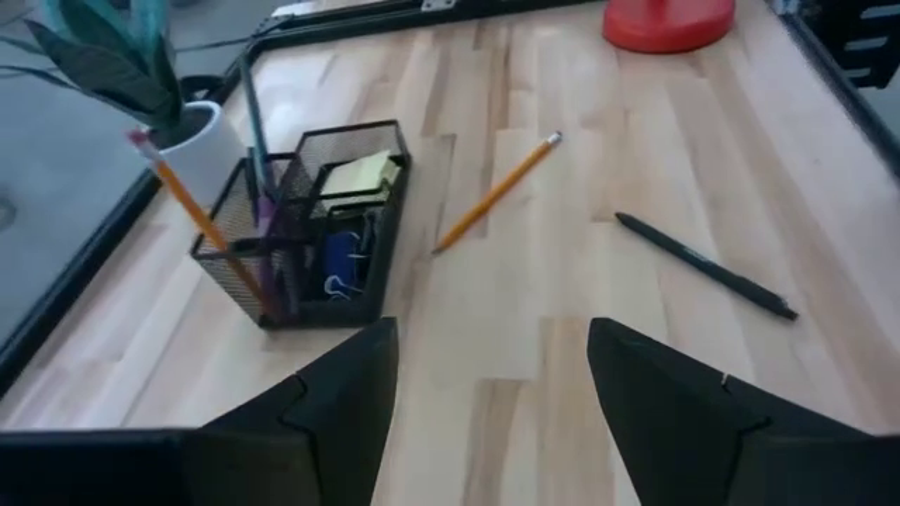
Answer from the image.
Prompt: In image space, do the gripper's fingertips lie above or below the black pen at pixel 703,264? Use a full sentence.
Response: The gripper's fingertips appear below the black pen at pixel 703,264 in the image.

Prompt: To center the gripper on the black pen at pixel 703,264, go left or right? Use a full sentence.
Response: The side of the gripper that the black pen at pixel 703,264 is on is the right.

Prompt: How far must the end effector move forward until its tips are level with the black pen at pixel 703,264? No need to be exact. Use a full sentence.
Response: Moving straight along its axis, the tool tip reaches the level of the black pen at pixel 703,264 after 9 in.

